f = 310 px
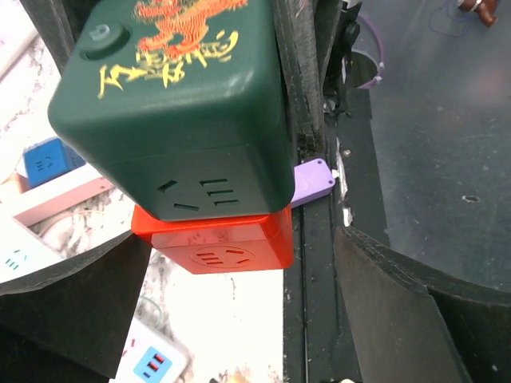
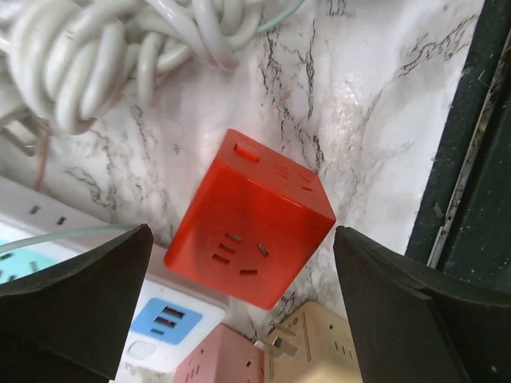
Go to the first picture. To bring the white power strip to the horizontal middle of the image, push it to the right.
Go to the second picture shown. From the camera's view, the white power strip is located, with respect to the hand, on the left.
